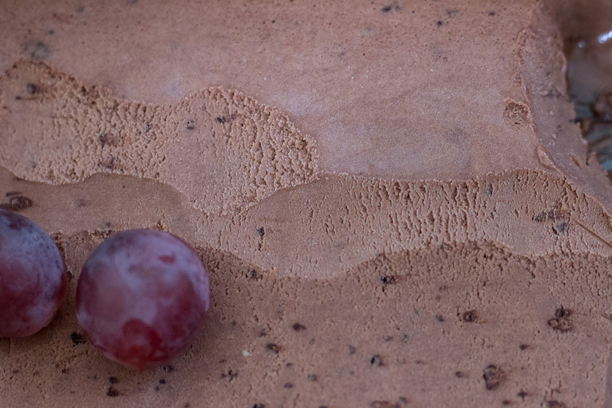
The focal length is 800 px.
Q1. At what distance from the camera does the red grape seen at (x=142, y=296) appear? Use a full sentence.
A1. The camera's distance to the red grape seen at (x=142, y=296) comes out to 126 millimetres.

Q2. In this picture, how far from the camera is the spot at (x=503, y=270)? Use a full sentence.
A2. The camera is separated from the spot at (x=503, y=270) by 139 millimetres.

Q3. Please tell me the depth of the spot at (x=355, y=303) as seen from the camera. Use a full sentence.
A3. The z-distance from the camera to the spot at (x=355, y=303) is 139 millimetres.

